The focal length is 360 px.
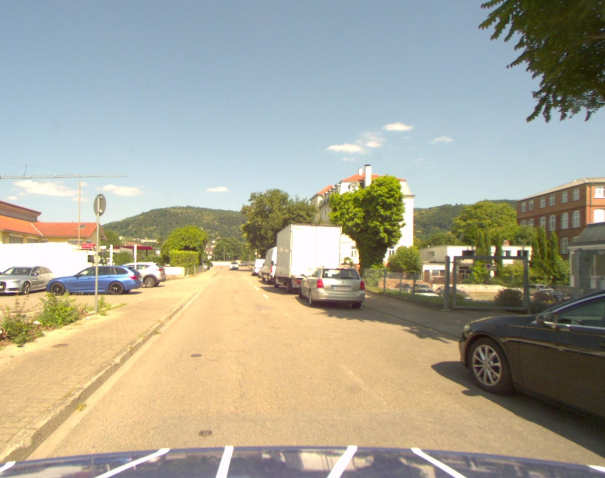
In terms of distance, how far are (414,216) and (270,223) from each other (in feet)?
89.9

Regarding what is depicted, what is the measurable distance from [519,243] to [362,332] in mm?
72839

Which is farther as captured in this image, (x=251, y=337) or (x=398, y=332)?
(x=398, y=332)

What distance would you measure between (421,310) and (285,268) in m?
6.11

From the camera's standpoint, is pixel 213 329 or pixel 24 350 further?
pixel 213 329

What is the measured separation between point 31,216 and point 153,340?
53.2 meters

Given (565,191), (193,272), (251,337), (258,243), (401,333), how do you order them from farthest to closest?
(565,191)
(258,243)
(193,272)
(401,333)
(251,337)

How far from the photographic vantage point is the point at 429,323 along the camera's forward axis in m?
12.6

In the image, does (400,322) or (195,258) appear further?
(195,258)

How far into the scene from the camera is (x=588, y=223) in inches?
2754

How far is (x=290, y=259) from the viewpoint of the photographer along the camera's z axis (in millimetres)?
16945

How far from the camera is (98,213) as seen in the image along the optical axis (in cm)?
867

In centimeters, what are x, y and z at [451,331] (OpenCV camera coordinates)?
(404, 265, 1120)

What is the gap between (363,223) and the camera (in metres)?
18.8

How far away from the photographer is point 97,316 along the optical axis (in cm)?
895

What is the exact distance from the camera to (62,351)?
5.57 m

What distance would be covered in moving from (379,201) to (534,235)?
216ft

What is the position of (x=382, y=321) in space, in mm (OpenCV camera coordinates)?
(2451, 2721, 12466)

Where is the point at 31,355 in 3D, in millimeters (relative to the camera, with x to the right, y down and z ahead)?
(-4535, 1929, 5204)

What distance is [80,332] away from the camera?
279 inches

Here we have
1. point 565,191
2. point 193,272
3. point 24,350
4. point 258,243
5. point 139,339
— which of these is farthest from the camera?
point 565,191

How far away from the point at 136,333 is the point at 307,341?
3.91m

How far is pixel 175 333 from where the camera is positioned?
8.21 metres
